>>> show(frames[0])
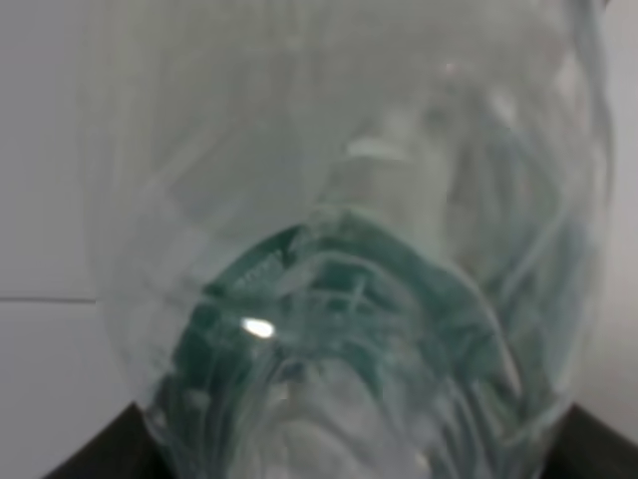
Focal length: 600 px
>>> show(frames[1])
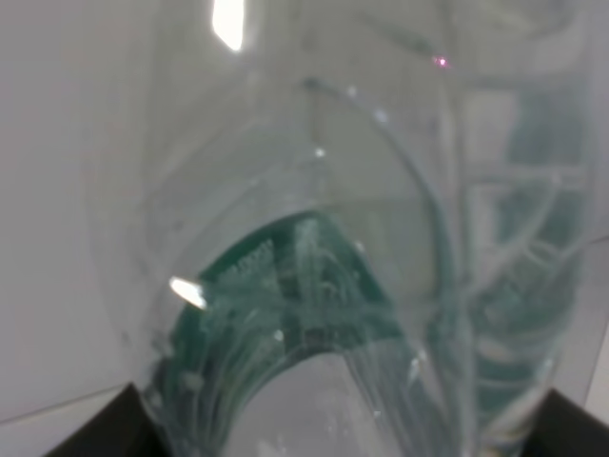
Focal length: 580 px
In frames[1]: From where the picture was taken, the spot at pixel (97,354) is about 23.1 cm away.
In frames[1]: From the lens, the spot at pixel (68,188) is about 20.5 cm away.
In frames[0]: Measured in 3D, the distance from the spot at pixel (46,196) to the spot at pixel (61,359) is 8.2 cm.
